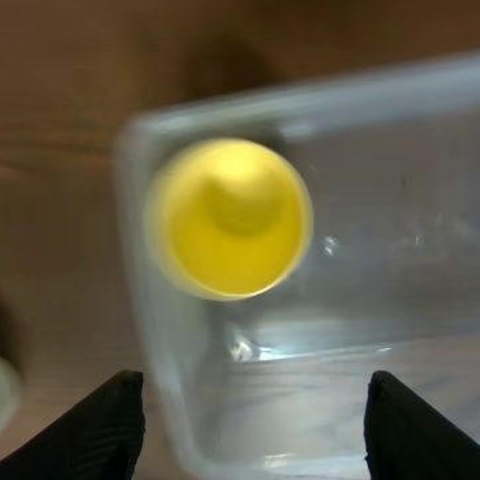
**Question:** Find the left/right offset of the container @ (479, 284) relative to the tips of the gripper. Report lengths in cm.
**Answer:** right: 16.3 cm

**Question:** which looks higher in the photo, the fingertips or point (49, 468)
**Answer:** the fingertips

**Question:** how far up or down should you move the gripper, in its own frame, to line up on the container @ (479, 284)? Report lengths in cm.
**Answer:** down: 8.9 cm

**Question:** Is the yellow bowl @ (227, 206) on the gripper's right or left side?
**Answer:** left

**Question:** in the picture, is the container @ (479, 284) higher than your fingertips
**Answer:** yes

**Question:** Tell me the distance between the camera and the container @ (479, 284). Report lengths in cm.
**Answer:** 30.2 cm

